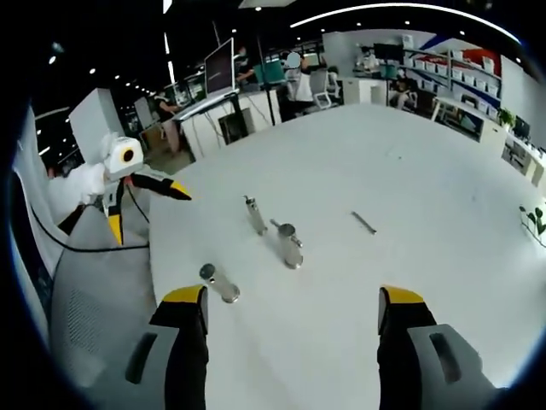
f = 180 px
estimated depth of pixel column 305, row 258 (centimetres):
23.5
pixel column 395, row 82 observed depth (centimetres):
256.8
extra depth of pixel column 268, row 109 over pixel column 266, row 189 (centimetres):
154.5
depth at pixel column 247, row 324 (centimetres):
17.9
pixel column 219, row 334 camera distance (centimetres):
17.0
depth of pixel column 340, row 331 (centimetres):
15.6
